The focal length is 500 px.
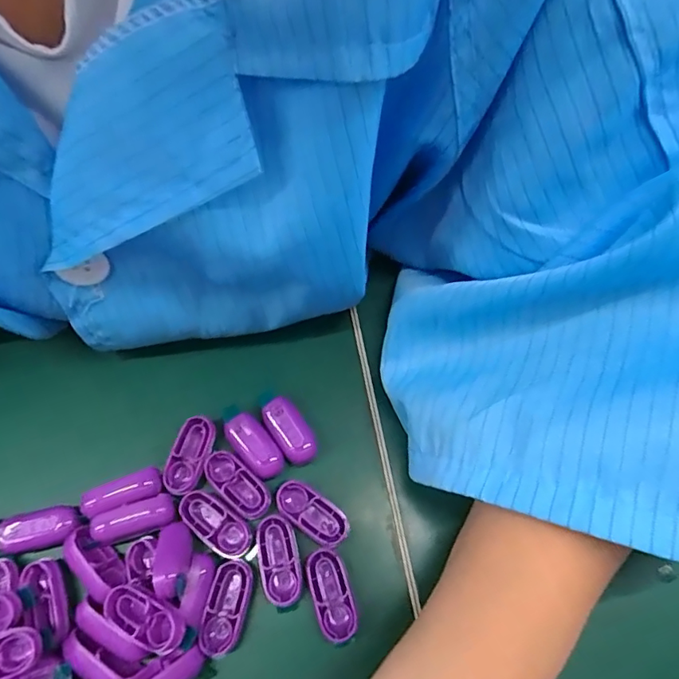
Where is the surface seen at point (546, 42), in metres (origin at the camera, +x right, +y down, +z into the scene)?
(0.062, -0.089, 0.150)

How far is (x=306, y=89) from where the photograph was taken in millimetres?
150

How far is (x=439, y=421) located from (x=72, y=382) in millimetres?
202

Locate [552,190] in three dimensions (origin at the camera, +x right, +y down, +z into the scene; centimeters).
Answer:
(7.3, -5.1, 17.2)

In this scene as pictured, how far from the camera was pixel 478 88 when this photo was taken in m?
0.16

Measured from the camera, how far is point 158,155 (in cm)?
15.7

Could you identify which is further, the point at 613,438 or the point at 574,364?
the point at 574,364

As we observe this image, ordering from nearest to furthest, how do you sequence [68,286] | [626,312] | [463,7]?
[463,7], [626,312], [68,286]

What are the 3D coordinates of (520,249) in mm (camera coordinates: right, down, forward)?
(67, -33, 185)

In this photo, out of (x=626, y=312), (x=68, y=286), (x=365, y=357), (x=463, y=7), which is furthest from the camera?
(x=365, y=357)

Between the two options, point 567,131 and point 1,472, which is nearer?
point 567,131

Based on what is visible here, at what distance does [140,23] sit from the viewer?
13.8cm

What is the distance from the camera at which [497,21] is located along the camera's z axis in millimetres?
145

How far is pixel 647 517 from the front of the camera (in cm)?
14.3

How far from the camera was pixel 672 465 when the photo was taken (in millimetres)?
144

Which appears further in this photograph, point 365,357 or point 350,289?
point 365,357

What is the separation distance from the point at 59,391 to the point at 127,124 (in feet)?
0.57

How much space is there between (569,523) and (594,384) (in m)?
0.05

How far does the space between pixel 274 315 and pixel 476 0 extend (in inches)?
5.37

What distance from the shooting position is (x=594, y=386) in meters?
0.17

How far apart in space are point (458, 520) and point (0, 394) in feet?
0.78

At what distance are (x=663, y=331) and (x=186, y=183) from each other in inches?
6.58

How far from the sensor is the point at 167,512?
0.21 m
